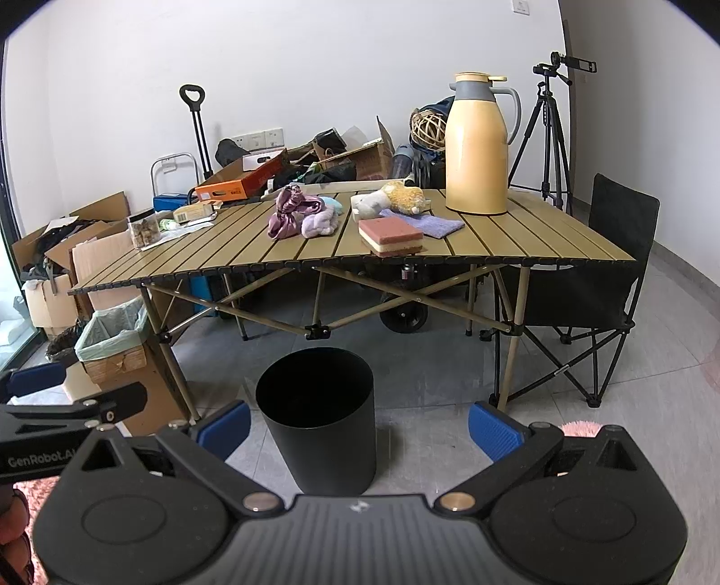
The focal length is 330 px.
How far would I have to move to get from the spot at pixel x=382, y=115 to the purple satin cloth at x=288, y=216 in a straight line? Give it in cm.

103.0

The black round bin at x=319, y=441 is how far from the spot at pixel x=182, y=175? Give it in cm.

157.6

What distance is there between the slatted folding table at x=224, y=251 and the spot at pixel x=434, y=104? Give it in cm.

121.0

What's the distance to the purple satin cloth at x=288, y=216 from the camera position? Give it in cm.

59.0

Between the tall yellow thermos at x=475, y=149 and the spot at pixel x=578, y=89, what's the distance? Give it in cm.

252.5

Depth of the black round bin at x=319, y=441 from the viewer? Give it in cm.

52.3

